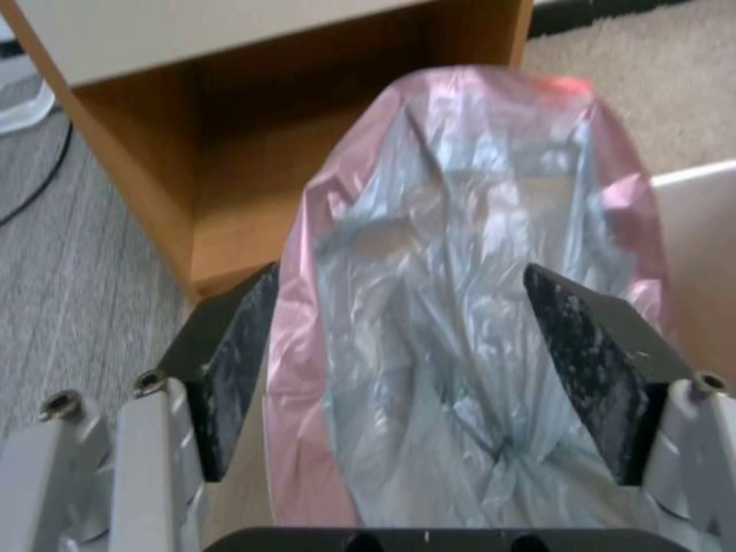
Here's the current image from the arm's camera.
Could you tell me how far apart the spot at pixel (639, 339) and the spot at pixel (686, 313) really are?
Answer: Roughly 22.7 centimeters in a straight line.
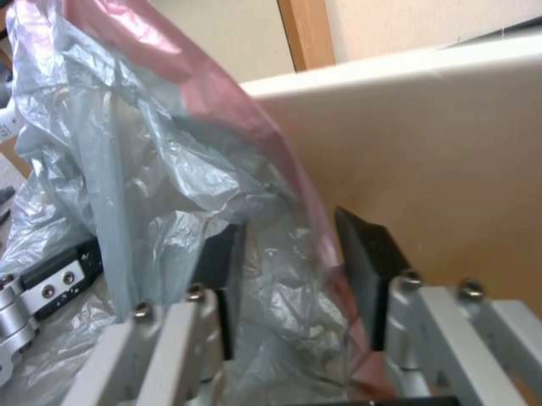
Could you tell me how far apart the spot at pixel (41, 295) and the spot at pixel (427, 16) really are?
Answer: Roughly 72.4 centimeters in a straight line.
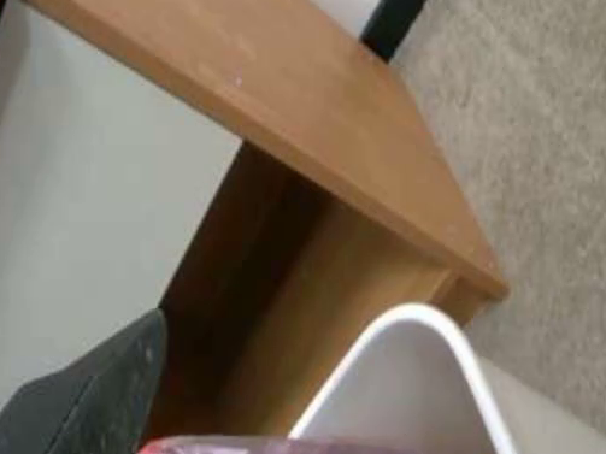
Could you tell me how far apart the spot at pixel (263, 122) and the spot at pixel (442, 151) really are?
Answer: Roughly 32.7 centimeters in a straight line.
